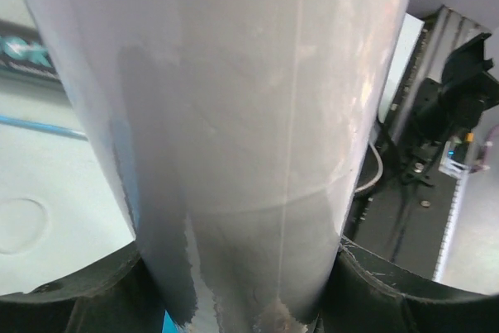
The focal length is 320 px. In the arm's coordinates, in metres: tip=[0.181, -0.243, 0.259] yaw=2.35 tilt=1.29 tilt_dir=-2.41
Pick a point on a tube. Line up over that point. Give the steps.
Tube: pixel (225, 102)
Going straight down, the gripper lands at: (245, 226)
Gap right in the picture ≈ -0.019 m
Gap up in the picture ≈ -0.009 m (measured parallel to the ground, though from here the point appears above the landing spot)
Picture right, in the arm's axes = (cos(yaw), sin(yaw)) = (cos(2.35), sin(2.35)) = (-0.703, 0.711)
Picture up, in the arm's axes = (-sin(yaw), cos(yaw)) = (-0.711, -0.703)
Move = gap right × picture right + gap up × picture up = -0.019 × (-0.703, 0.711) + (-0.009) × (-0.711, -0.703) = (0.020, -0.007) m
New position = tip + move = (0.181, -0.243) + (0.020, -0.007) = (0.201, -0.250) m
Length of the move = √(0.020² + (-0.007)²) = 0.021 m
Lined up before the move (within 0.02 m)? 0.021 ≥ 0.02, so no
